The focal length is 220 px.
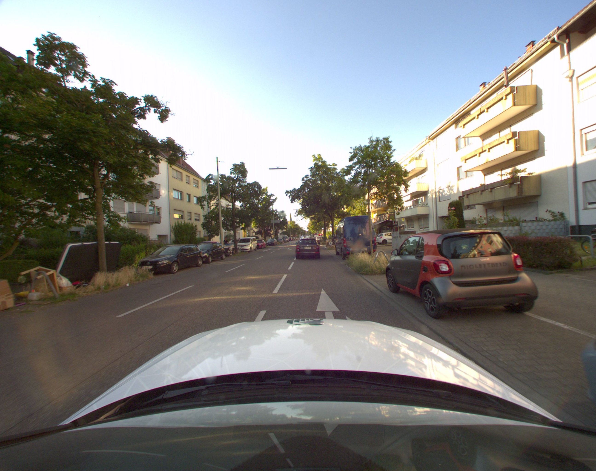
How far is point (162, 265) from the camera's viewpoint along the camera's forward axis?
11.0 meters

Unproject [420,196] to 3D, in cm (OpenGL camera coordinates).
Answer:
(1496, 465, -2810)

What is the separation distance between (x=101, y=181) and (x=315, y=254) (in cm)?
1099

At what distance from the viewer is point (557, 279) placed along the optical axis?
5.91 m

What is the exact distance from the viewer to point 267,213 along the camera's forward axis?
38839 mm

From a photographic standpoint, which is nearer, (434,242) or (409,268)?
(434,242)

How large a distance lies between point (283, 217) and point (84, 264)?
160 ft

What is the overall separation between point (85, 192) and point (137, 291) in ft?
19.4

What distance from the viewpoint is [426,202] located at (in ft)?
87.6

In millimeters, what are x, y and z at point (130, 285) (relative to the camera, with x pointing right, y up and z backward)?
(-6852, -2004, -8875)

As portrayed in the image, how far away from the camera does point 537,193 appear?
540 inches

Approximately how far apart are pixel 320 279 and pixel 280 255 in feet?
36.8

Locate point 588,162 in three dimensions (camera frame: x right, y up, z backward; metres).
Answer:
(14.65, 3.64, -11.42)

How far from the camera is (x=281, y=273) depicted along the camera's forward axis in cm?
929

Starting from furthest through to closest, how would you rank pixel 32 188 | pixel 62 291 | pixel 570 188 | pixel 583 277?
1. pixel 570 188
2. pixel 32 188
3. pixel 62 291
4. pixel 583 277

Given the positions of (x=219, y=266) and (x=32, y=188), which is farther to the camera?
(x=219, y=266)

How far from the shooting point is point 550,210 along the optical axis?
43.1 feet

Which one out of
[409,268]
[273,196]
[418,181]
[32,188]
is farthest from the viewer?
[273,196]

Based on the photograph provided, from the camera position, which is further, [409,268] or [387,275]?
[387,275]

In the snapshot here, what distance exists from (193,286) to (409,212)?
89.7 feet

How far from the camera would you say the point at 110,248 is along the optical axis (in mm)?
9130

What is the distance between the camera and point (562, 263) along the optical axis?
6726 mm

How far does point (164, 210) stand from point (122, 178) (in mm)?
21219
